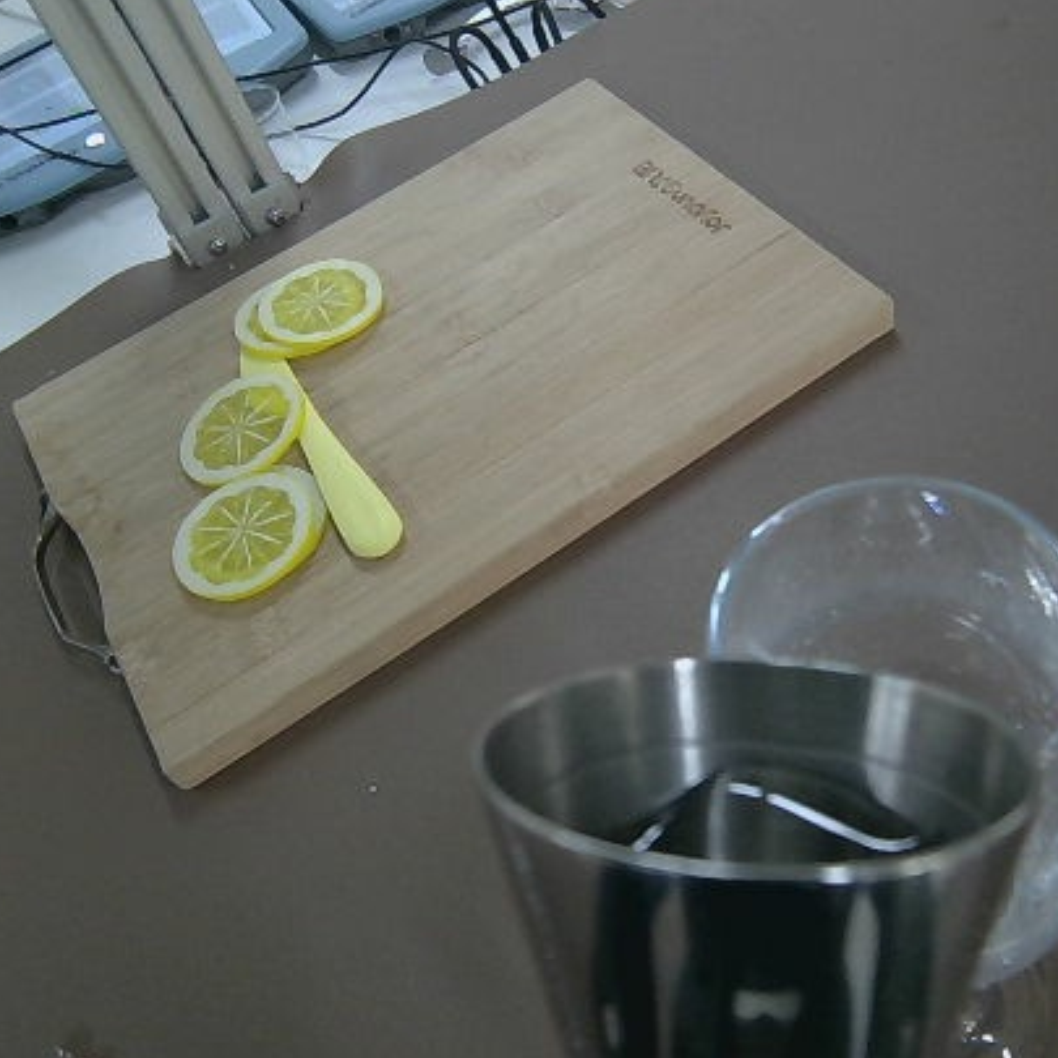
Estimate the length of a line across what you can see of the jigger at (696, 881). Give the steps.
True size ~ 7.2 cm
Edges: (513, 881), (1007, 881)
Size in the image = 1007 - 513 = 494 px
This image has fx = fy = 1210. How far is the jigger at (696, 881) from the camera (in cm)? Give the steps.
Depth = focal length * true size / size in the image = 1210 * 7.2 / 494 = 17.6 cm
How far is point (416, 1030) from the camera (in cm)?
36.8
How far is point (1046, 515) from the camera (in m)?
0.433
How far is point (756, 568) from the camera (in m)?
0.212
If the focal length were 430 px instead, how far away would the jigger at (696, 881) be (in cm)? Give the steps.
Depth = focal length * true size / size in the image = 430 * 7.2 / 494 = 6.3 cm
